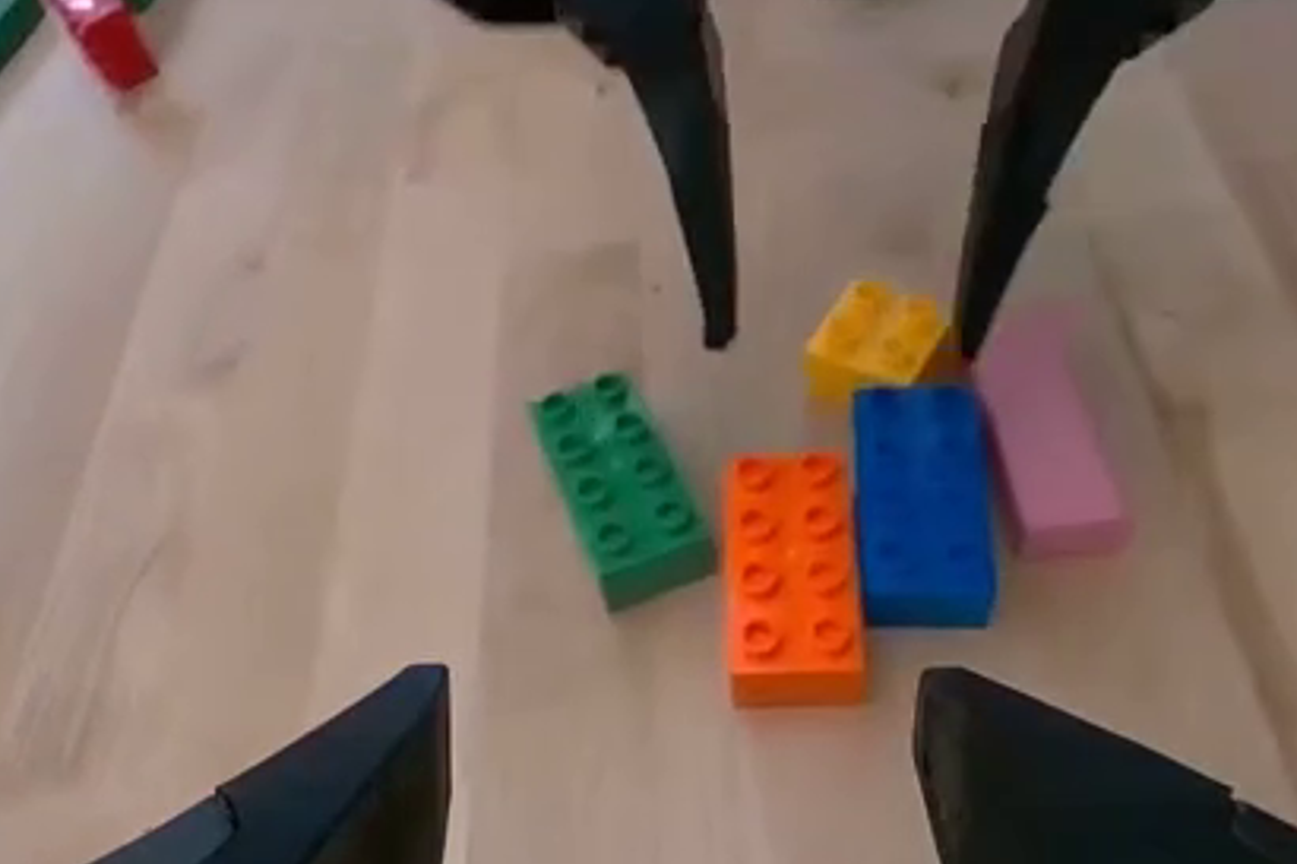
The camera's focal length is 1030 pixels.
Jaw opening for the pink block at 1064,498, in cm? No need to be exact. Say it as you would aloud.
three centimetres
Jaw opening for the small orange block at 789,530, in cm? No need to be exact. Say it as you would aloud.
three centimetres
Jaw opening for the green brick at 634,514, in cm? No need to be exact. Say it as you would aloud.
three centimetres
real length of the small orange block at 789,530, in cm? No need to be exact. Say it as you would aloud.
six centimetres
